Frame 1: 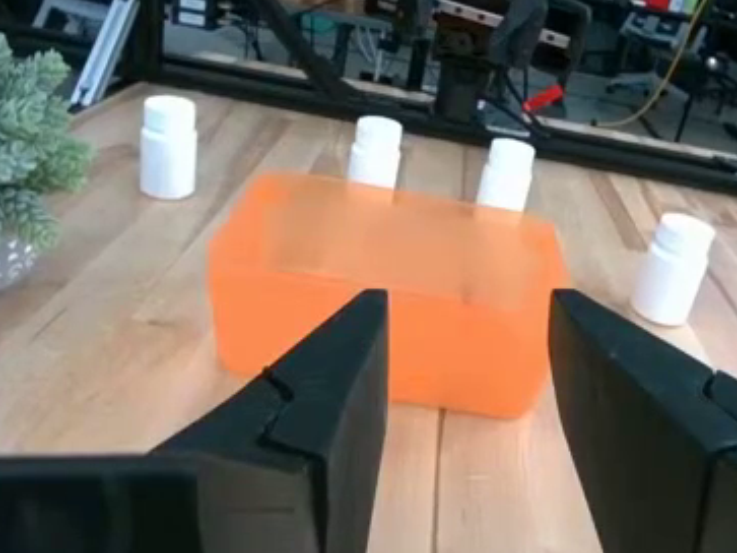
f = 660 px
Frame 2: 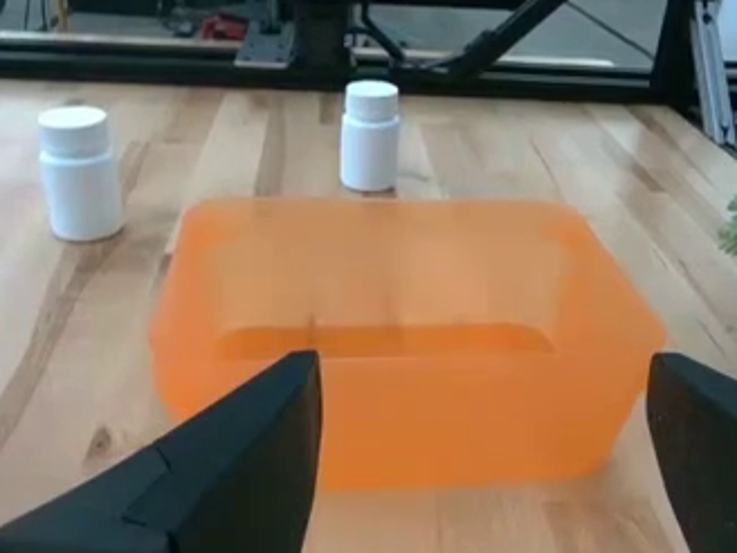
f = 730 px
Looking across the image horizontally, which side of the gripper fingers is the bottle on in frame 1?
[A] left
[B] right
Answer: B
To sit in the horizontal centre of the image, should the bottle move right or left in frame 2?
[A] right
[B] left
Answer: A
